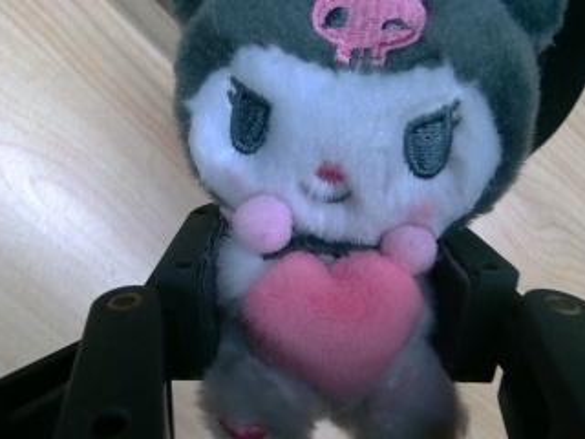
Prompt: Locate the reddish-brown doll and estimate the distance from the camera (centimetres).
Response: Reddish-brown doll not found

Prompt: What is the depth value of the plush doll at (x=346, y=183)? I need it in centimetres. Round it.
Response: 7

